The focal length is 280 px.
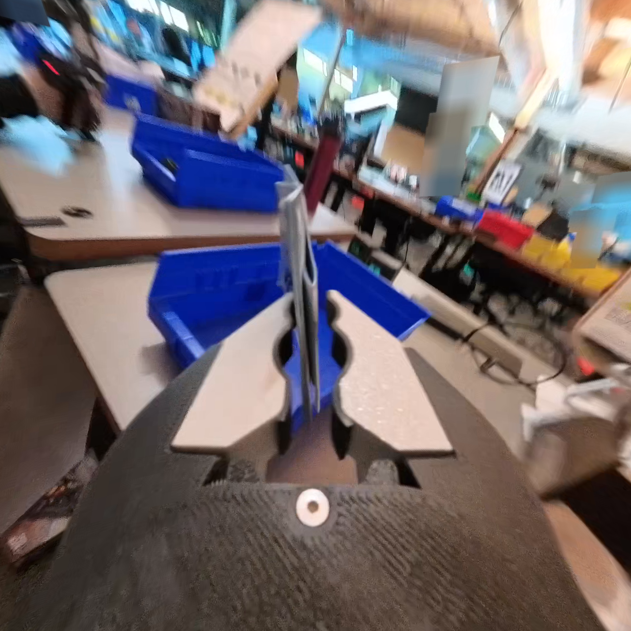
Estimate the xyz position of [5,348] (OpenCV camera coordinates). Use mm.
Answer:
(-434, 46, 386)

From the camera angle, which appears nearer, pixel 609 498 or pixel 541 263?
pixel 609 498

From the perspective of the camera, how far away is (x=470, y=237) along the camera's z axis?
1.58 meters

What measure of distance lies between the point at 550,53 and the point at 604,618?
5.85 m

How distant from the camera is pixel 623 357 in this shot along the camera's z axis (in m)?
0.39

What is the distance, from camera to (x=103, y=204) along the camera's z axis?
0.45 m

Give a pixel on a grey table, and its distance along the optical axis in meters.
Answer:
(99, 315), 0.315 meters

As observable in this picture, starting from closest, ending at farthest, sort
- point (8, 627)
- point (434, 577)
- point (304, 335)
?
1. point (434, 577)
2. point (304, 335)
3. point (8, 627)

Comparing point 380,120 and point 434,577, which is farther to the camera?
point 380,120

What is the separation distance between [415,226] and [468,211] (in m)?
0.31

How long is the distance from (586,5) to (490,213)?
3333mm

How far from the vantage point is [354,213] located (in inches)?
126.73

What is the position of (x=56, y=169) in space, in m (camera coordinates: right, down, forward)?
(-0.452, -0.256, 0.483)

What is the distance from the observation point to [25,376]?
42.9 centimetres

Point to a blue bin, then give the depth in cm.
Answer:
[216, 290], 35.1 cm

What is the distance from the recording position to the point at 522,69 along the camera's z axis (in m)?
3.97

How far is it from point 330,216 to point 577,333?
682 mm

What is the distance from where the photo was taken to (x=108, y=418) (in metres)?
0.25

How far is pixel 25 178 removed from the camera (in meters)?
0.43
